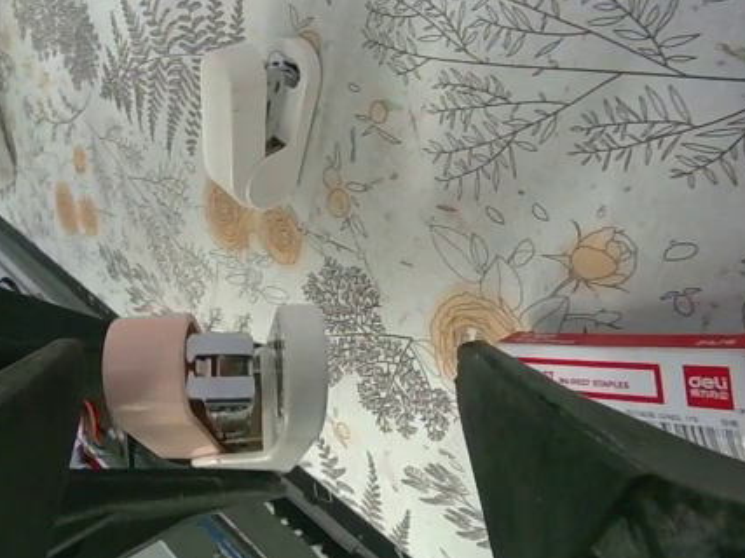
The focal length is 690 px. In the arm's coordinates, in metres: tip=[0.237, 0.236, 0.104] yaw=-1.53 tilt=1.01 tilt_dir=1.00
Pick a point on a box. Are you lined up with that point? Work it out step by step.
Box: pixel (738, 394)
Spot straight below the gripper: (534, 260)
Error right in the picture ≈ 0.065 m
Error up in the picture ≈ -0.009 m
Picture right, in the arm's axes = (cos(yaw), sin(yaw)) = (cos(-1.53), sin(-1.53)) = (0.041, -0.999)
Picture up, in the arm's axes = (-sin(yaw), cos(yaw)) = (0.999, 0.041)
Move = error right × picture right + error up × picture up = 0.065 × (0.041, -0.999) + (-0.009) × (0.999, 0.041) = (-0.006, -0.065) m
New position = tip + move = (0.237, 0.236) + (-0.006, -0.065) = (0.231, 0.171) m
Length of the move = √((-0.006)² + (-0.065)²) = 0.065 m
Lined up (within 0.02 m)? 0.065 ≥ 0.02, so no
